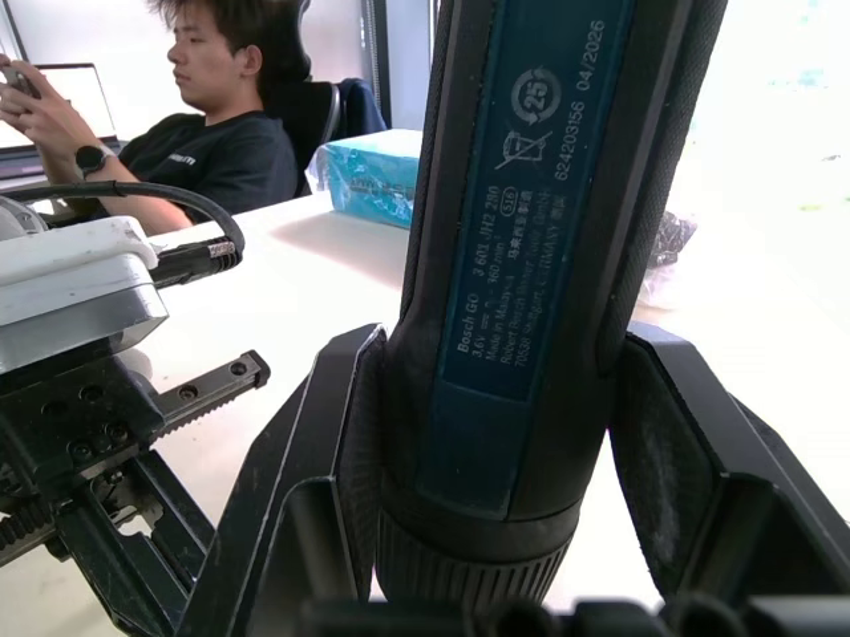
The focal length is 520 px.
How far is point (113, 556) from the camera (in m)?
0.129
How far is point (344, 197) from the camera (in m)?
0.674
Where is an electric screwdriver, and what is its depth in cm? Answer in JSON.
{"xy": [562, 102], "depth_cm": 6.1}
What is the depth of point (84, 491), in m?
0.138
